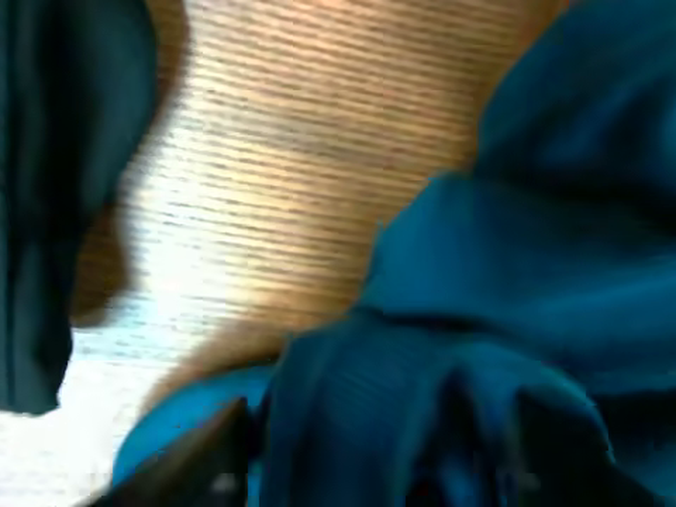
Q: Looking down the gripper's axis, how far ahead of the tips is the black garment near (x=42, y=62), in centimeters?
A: 1.0
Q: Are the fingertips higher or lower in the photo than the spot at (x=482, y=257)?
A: lower
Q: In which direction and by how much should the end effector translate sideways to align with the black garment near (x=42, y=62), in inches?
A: left by 2.2
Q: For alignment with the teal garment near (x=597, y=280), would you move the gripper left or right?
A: right
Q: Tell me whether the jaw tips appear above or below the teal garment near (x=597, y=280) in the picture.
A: below
